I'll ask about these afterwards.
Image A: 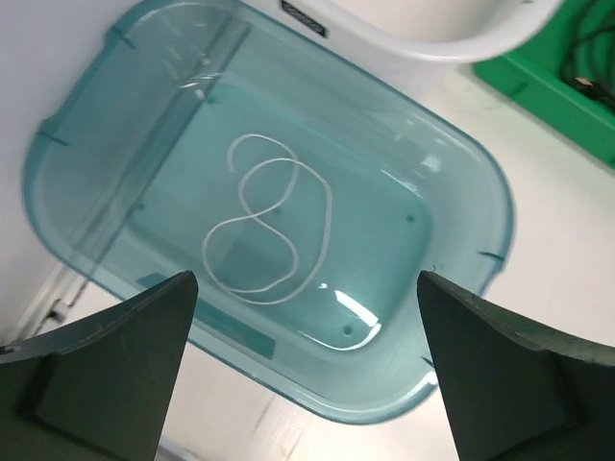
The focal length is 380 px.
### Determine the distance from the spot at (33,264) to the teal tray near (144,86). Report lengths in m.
0.206 m

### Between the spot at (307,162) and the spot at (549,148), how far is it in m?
0.257 m

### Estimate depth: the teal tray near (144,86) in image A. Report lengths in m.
0.338 m

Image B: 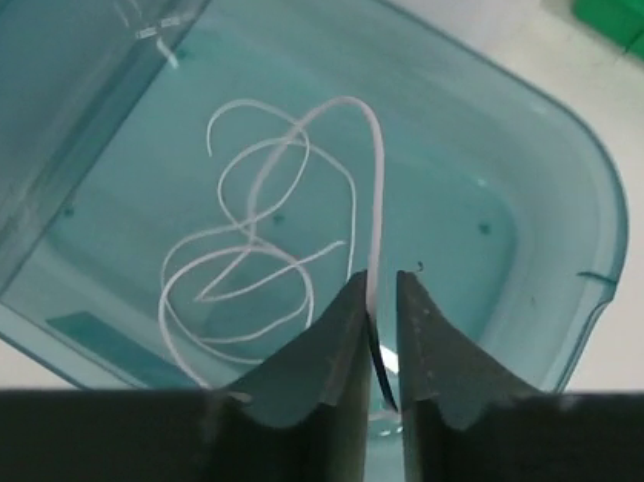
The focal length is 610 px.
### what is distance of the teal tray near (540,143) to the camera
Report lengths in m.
0.334 m

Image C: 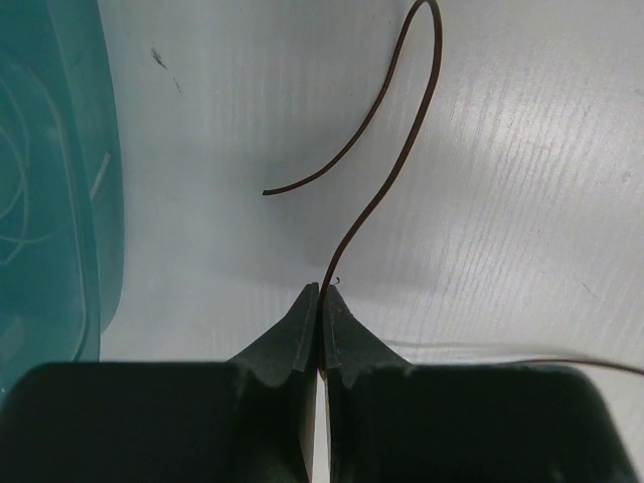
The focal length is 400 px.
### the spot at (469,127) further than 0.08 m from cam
Yes

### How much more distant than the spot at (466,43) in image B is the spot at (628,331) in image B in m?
0.051 m

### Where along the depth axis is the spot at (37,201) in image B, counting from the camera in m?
0.398 m

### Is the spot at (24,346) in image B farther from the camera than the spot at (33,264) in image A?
No

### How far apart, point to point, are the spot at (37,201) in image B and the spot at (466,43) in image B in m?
0.281 m

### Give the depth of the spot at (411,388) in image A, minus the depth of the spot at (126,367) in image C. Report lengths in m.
0.251 m

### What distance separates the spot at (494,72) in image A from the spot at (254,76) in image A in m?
0.243 m

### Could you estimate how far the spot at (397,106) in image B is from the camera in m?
0.401 m

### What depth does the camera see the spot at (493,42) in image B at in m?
0.362 m

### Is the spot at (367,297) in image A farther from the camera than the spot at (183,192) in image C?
Yes

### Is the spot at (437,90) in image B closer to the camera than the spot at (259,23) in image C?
No

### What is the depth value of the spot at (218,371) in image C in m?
0.034 m

